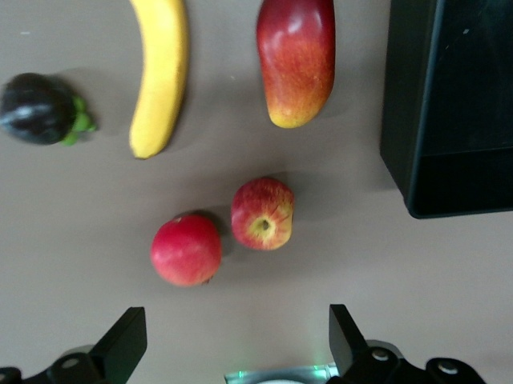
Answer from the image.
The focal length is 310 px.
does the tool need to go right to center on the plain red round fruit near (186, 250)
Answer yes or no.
No
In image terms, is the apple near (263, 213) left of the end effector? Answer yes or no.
No
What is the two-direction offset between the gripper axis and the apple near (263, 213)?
Go 1.4 cm right and 3.3 cm up.
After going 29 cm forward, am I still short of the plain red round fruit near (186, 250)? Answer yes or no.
No
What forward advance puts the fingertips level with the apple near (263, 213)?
13.7 cm along the approach axis.
